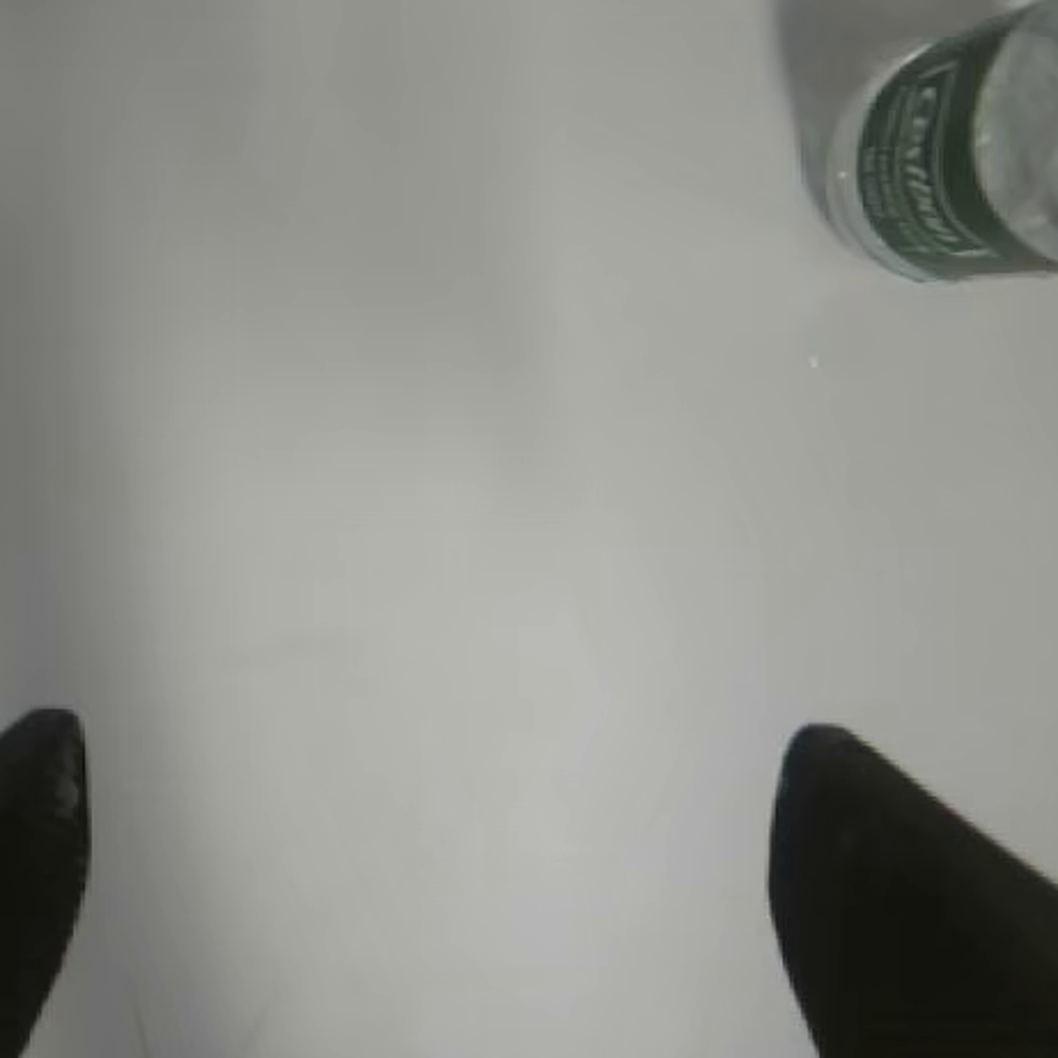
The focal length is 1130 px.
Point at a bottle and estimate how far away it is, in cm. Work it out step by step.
Location: (997, 152)
Opposite edges: (991, 21), (991, 274)
Apparent span = 274 - 21 = 253 px
Actual span: about 5.3 cm
Depth = focal length * actual span / apparent span = 1130 * 5.3 / 253 = 23.7 cm
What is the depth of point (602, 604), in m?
0.32
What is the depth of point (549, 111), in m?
0.30
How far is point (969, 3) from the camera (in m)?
0.30
